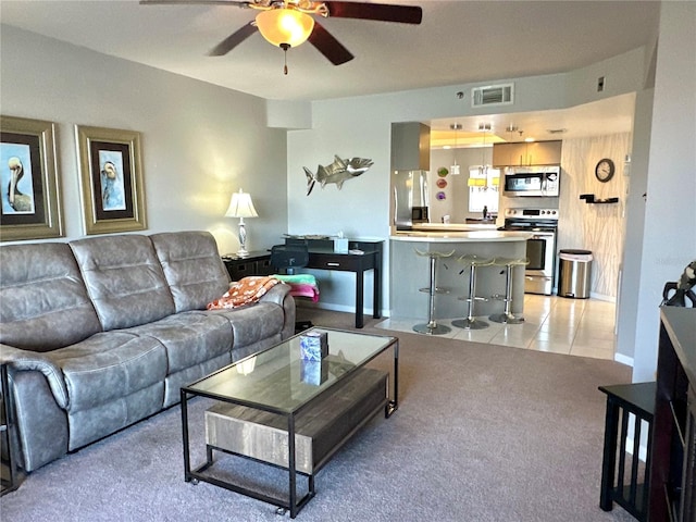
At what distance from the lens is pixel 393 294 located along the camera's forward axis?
211 inches

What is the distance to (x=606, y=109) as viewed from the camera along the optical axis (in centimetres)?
445

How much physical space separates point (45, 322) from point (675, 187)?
3441mm

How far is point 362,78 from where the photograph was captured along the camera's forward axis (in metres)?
4.43

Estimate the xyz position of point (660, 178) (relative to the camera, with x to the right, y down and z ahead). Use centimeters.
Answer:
(147, -39, 225)

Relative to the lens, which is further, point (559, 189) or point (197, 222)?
point (559, 189)

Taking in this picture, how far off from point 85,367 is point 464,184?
8861mm

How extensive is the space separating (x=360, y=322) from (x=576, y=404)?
2.27m

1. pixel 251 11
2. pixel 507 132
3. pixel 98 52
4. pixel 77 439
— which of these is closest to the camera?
pixel 77 439

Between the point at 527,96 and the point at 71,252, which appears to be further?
the point at 527,96

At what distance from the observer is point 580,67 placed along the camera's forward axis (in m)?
4.15

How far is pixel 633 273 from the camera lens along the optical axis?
147 inches

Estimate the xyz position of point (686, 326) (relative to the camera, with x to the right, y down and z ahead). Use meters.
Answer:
(1.00, 0.19, 1.41)

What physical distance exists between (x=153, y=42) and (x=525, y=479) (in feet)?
11.7

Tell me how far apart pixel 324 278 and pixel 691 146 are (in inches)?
159

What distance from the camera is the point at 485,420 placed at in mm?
2799

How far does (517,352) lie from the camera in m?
4.04

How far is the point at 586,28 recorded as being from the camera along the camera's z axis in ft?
10.4

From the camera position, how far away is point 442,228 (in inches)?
249

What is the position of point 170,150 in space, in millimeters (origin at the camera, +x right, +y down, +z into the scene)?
(-1571, -976, 4215)

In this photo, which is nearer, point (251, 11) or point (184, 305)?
point (251, 11)

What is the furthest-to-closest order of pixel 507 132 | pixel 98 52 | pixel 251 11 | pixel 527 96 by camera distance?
pixel 507 132 > pixel 527 96 > pixel 98 52 > pixel 251 11

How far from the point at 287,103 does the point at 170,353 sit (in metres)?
3.46
